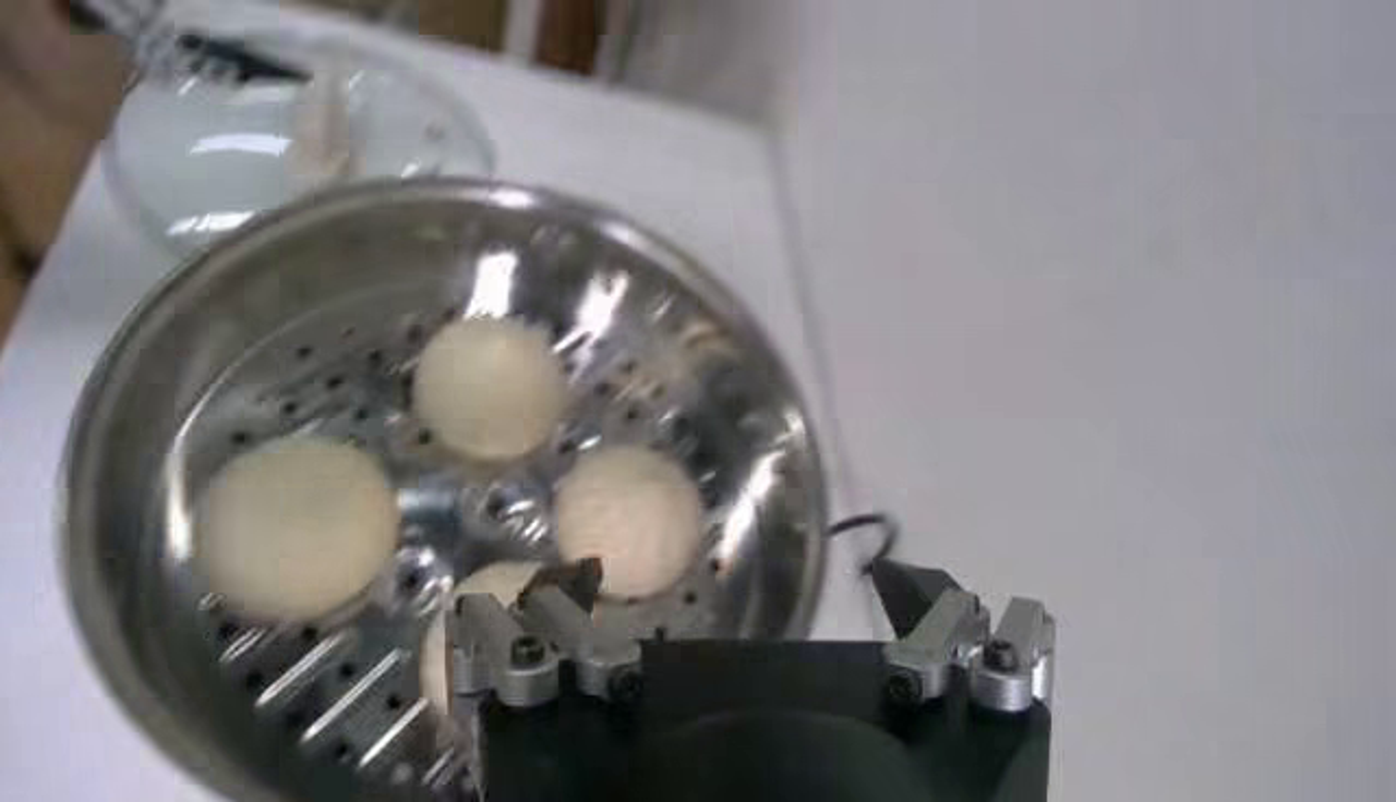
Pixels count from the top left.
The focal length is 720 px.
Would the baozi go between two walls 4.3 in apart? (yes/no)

Yes

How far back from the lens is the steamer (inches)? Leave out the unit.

11.1

